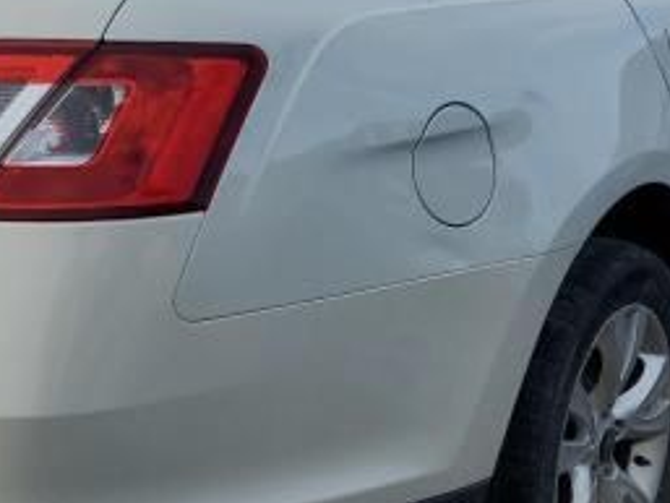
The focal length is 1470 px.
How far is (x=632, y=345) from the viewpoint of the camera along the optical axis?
2624 millimetres

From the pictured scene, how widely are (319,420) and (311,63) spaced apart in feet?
1.56

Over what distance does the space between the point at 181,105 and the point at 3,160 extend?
0.75ft

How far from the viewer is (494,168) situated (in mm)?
2174

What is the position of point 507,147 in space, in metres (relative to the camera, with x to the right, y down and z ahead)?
(0.26, -0.16, 2.20)

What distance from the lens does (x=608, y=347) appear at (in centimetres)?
255

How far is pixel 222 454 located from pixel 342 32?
59cm

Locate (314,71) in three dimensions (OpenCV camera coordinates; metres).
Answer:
(-0.03, -0.24, 1.94)

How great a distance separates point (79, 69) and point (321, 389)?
53 centimetres

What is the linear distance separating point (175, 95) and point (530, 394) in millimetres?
808

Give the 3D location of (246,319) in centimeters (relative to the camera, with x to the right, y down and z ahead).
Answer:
(-11, 8, 186)

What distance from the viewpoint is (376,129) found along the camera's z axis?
1.99 metres

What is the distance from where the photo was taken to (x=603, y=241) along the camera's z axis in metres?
2.52

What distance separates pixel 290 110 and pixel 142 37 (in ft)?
0.71

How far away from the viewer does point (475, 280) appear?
2131 mm

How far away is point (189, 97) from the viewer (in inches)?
72.3

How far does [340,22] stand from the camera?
6.59ft

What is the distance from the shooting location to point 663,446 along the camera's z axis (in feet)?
9.08
